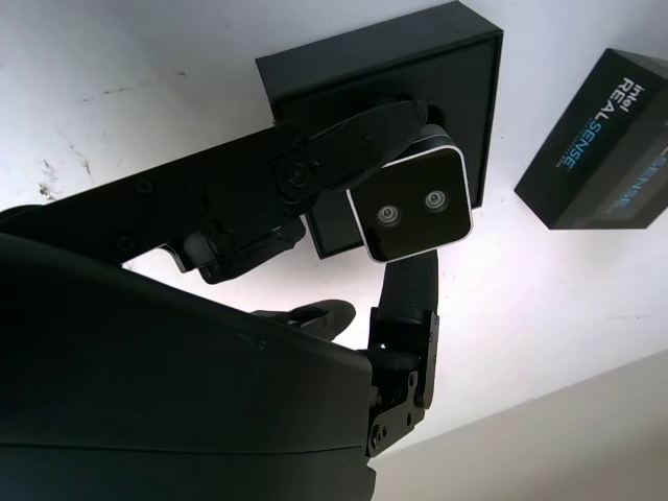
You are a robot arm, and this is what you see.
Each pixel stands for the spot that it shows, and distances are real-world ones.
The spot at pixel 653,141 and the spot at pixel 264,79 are 20.6 cm apart.
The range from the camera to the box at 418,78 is 15.6 cm.
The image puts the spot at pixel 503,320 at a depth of 36.3 cm.
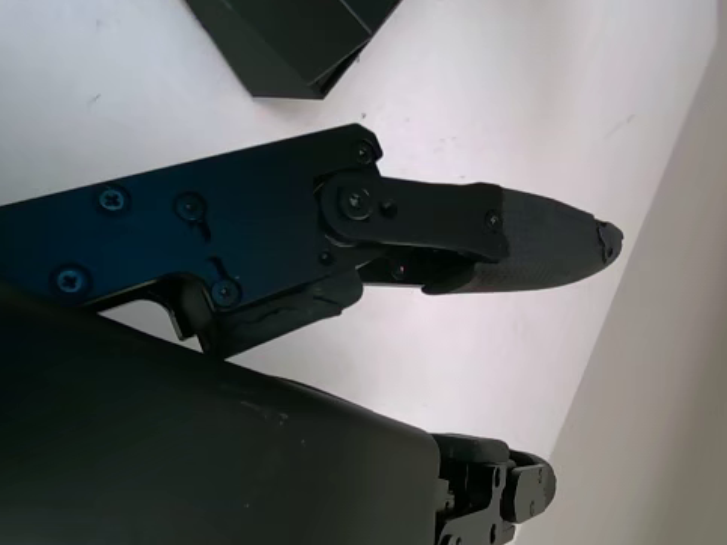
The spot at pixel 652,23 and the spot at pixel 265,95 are 47.8 cm apart.
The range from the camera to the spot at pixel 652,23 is 54.8 cm.
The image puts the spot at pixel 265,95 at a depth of 22.7 cm.
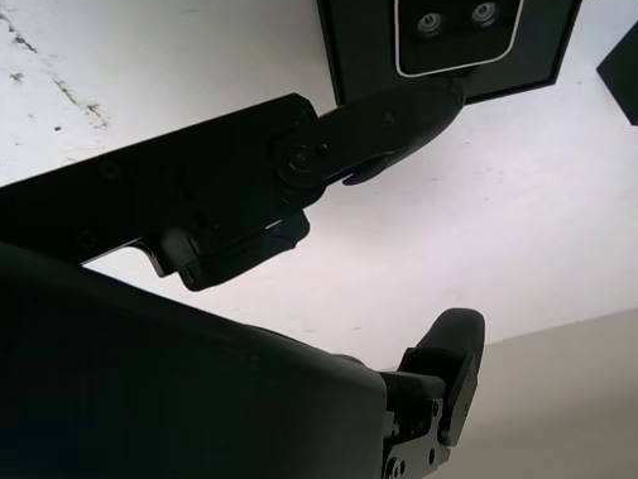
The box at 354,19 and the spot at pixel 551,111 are 14.6 cm apart.
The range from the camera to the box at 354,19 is 15.2 cm.
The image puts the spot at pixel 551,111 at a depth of 24.9 cm.
